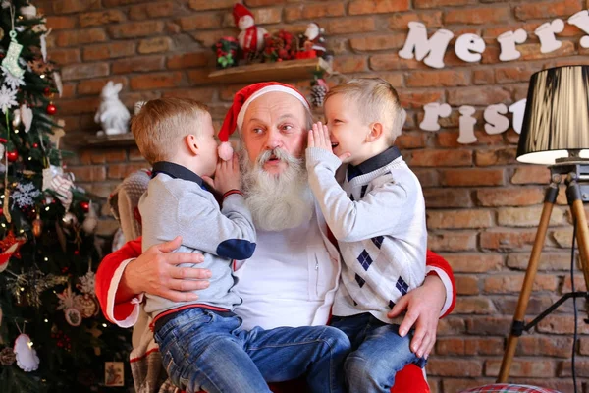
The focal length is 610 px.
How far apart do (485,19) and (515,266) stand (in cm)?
130

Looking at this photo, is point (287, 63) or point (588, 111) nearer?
point (588, 111)

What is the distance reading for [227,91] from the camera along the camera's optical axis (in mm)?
3607

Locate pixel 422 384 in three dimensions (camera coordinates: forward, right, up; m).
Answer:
(1.63, 0.35, -0.51)

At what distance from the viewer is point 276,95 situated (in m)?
1.93

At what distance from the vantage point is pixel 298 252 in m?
1.85

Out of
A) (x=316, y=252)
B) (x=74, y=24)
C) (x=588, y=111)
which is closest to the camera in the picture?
(x=316, y=252)

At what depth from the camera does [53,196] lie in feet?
10.5

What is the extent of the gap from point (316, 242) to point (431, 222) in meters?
1.47

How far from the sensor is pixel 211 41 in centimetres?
366

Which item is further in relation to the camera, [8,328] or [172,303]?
[8,328]

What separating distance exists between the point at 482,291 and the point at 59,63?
9.86ft

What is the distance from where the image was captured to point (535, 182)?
10.1 ft

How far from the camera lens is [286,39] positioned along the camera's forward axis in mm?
3352

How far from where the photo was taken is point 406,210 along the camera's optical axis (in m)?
1.67

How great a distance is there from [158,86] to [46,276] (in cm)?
132

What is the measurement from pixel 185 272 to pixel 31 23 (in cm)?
220

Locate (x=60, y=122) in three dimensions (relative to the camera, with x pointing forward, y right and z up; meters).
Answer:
(3.43, -1.33, 0.42)

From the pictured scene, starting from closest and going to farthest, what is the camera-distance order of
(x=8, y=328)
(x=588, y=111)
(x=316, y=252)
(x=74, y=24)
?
(x=316, y=252)
(x=588, y=111)
(x=8, y=328)
(x=74, y=24)

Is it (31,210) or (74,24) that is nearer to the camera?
(31,210)

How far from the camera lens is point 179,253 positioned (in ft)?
5.20

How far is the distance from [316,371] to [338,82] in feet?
7.10

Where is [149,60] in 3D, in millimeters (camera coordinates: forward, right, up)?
(3777, -904, 848)
